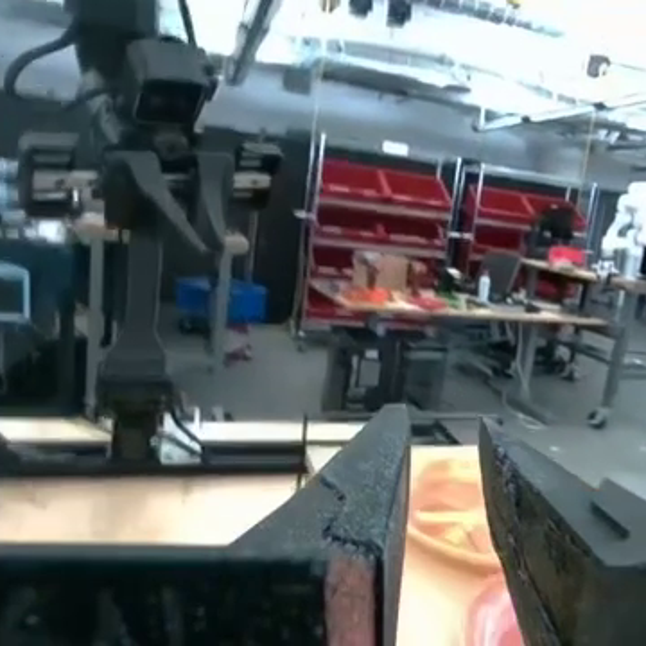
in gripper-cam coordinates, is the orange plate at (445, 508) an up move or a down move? Down.
